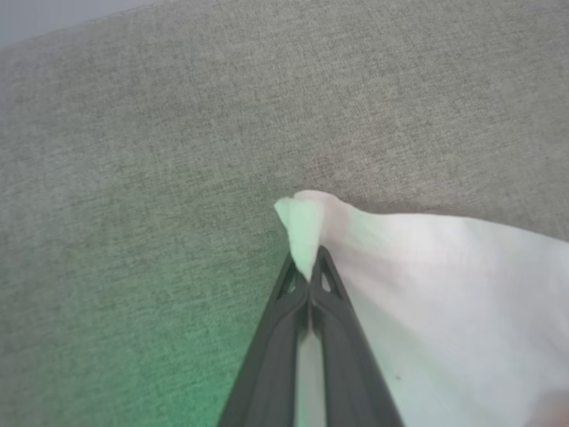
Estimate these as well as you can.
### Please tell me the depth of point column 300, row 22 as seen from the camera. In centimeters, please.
around 12.1 cm

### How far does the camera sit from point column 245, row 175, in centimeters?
around 11.0 cm

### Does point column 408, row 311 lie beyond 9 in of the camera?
no

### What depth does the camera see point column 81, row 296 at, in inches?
around 4.3 in

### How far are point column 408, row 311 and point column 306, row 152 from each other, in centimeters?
around 6.9 cm

